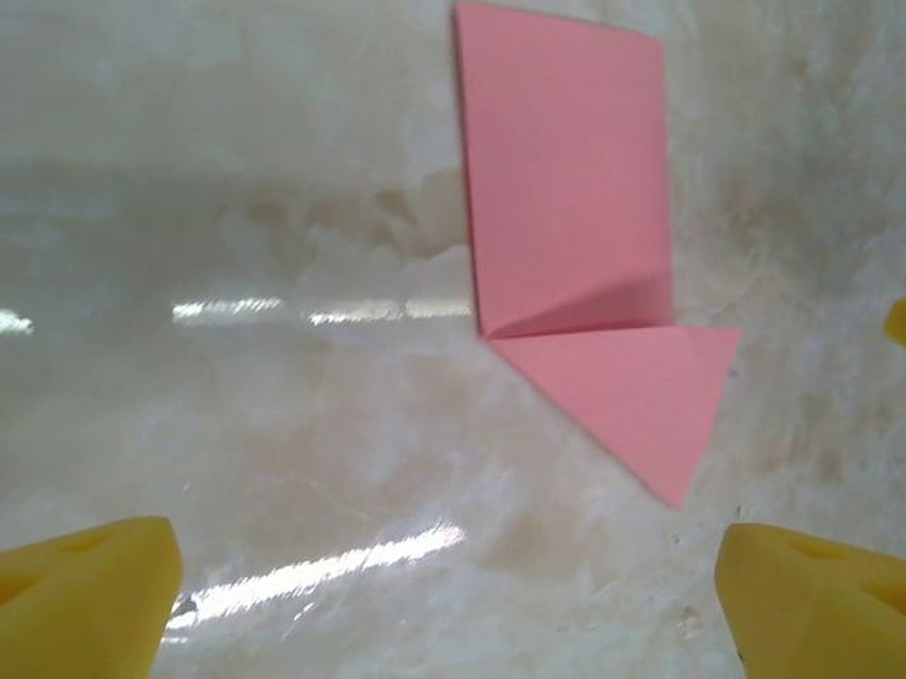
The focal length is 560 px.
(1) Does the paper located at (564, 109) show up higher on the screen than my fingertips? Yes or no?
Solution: Yes
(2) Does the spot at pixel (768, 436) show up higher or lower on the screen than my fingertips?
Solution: Higher
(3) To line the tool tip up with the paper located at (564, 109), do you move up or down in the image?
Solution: up
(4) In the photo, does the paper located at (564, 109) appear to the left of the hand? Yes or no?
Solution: No
